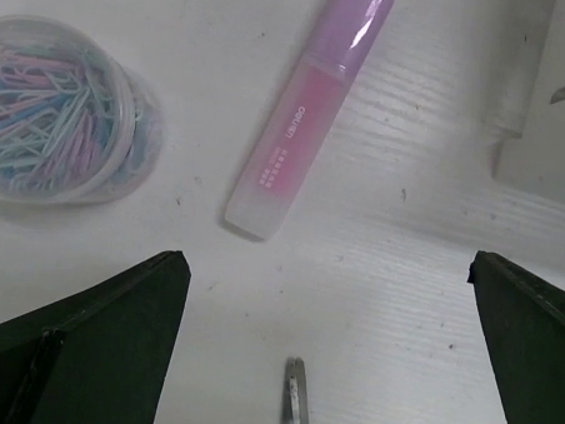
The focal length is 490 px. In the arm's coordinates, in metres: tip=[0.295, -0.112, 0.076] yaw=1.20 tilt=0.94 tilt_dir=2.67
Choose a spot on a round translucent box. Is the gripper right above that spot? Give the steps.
Round translucent box: pixel (51, 125)
Where the gripper would land: (314, 251)
Offset right in the image ≈ -0.091 m
Offset up in the image ≈ 0.045 m
Image right, in the arm's axes = (cos(yaw), sin(yaw)) = (cos(1.20), sin(1.20)) = (0.362, 0.932)
Image up, in the arm's axes = (-sin(yaw), cos(yaw)) = (-0.932, 0.362)
Move = offset right * image right + offset up * image up = -0.091 * (0.362, 0.932) + 0.045 * (-0.932, 0.362) = (-0.075, -0.069) m
Target = tip + move = (0.295, -0.112) + (-0.075, -0.069) = (0.220, -0.181) m
Distance to move = sqrt((-0.075)^2 + (-0.069)^2) = 0.102 m
Lined up (within 0.02 m)? 0.102 >= 0.02, so no
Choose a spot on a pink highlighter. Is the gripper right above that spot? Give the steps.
Pink highlighter: pixel (274, 175)
Where the gripper would land: (314, 251)
Offset right in the image ≈ -0.018 m
Offset up in the image ≈ 0.032 m
Image right, in the arm's axes = (cos(yaw), sin(yaw)) = (cos(1.20), sin(1.20)) = (0.362, 0.932)
Image up, in the arm's axes = (-sin(yaw), cos(yaw)) = (-0.932, 0.362)
Move = offset right * image right + offset up * image up = -0.018 * (0.362, 0.932) + 0.032 * (-0.932, 0.362) = (-0.036, -0.005) m
Target = tip + move = (0.295, -0.112) + (-0.036, -0.005) = (0.259, -0.117) m
Distance to move = sqrt((-0.036)^2 + (-0.005)^2) = 0.036 m
Lined up (within 0.02 m)? 0.036 >= 0.02, so no
